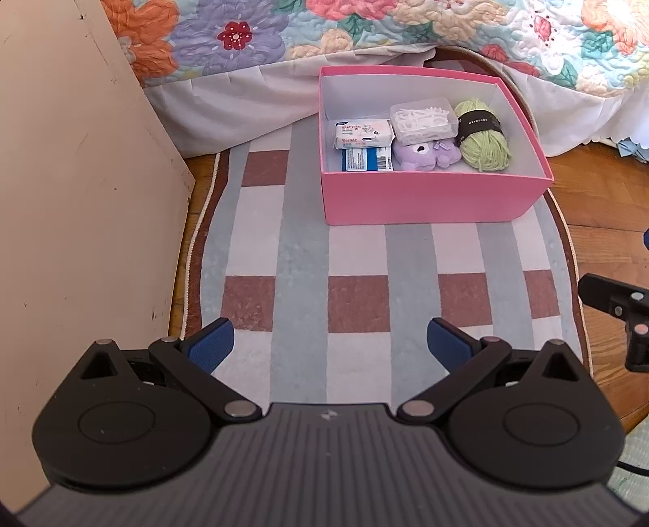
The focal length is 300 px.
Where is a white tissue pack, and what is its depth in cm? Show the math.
Pixel: (362, 133)
Endpoints: (334, 135), (393, 132)
Size in the image = √((393 - 334)² + (135 - 132)²) = 59 px
Real size ≈ 8.2 cm
Depth = focal length · real size / size in the image = 300 · 8.2 / 59 = 41.7 cm
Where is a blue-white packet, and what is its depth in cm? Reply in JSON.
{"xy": [367, 159], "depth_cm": 40.1}
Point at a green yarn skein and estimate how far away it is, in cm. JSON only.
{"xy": [485, 142], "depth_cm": 36.5}
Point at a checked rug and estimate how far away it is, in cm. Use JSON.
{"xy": [308, 251], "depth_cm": 37.5}
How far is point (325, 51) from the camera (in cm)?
38.5
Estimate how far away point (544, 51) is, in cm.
28.6
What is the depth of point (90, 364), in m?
0.066
